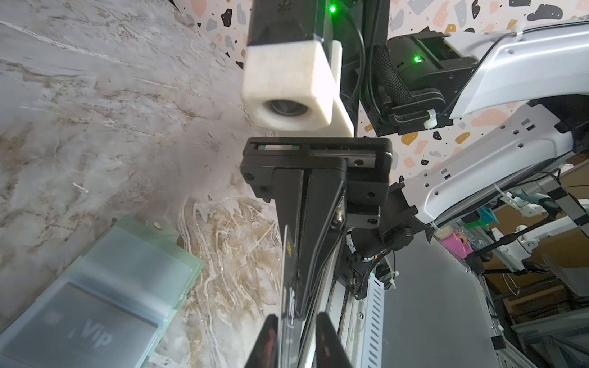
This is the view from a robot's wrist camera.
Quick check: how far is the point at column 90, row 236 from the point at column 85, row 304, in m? 0.070 meters
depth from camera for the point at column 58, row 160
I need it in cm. 27.6 centimeters
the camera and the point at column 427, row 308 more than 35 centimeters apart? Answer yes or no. yes
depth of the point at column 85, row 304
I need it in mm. 211 millimeters
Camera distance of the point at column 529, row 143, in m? 0.302 meters
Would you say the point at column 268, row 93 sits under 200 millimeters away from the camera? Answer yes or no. yes
